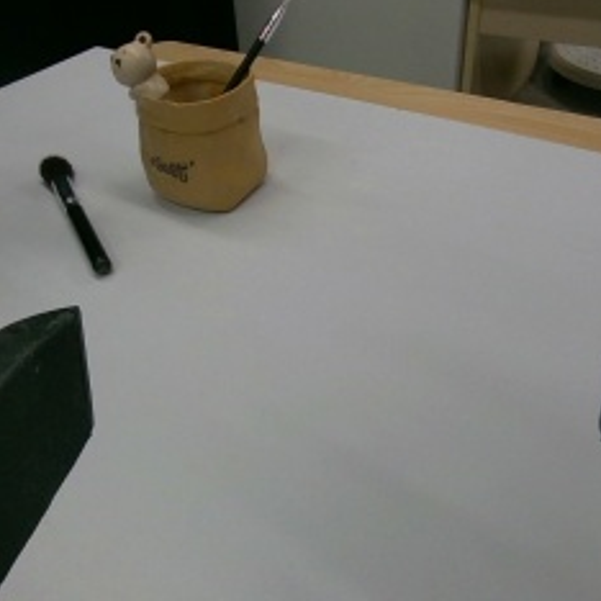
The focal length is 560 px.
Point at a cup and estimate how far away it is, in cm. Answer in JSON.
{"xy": [201, 147], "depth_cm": 33.7}
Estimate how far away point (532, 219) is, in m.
0.34
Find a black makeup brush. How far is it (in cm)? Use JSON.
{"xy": [55, 170], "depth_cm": 41.0}
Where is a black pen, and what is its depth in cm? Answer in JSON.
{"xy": [232, 83], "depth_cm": 34.9}
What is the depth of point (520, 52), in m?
1.72
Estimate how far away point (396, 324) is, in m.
0.28
